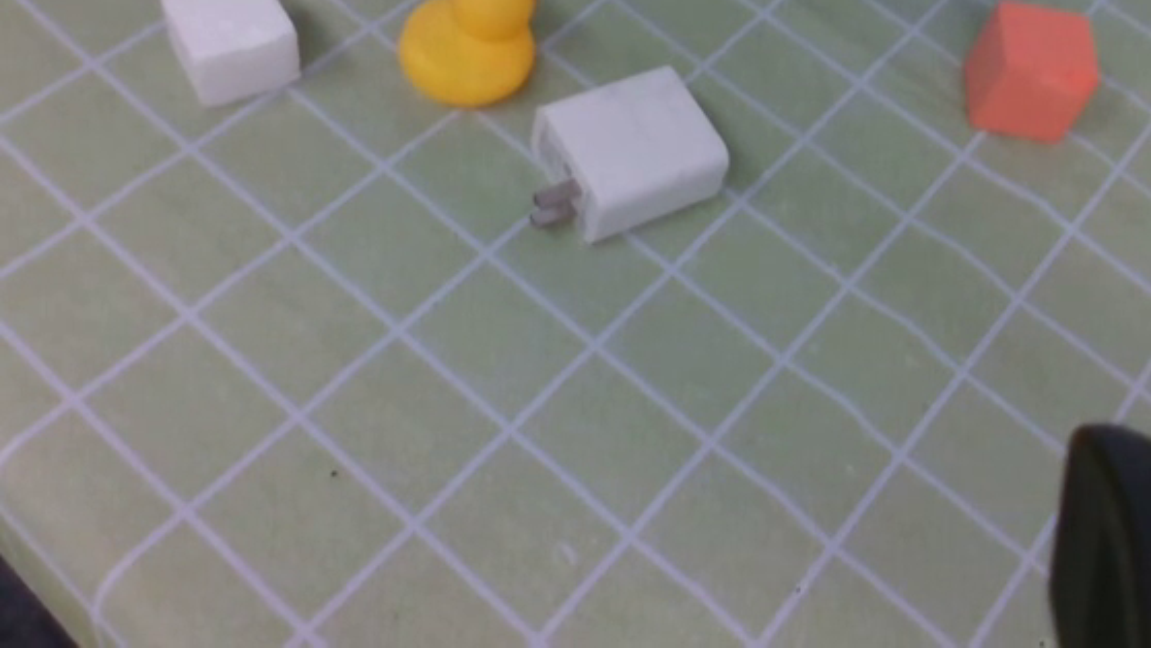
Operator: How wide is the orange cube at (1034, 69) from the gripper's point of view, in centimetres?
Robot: 5.0
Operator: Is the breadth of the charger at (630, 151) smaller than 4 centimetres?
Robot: No
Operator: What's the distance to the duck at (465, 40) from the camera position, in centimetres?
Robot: 43.8
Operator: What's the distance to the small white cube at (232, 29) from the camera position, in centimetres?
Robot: 41.8
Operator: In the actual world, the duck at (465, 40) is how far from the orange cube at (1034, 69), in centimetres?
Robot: 21.0
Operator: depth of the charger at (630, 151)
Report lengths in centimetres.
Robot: 41.8
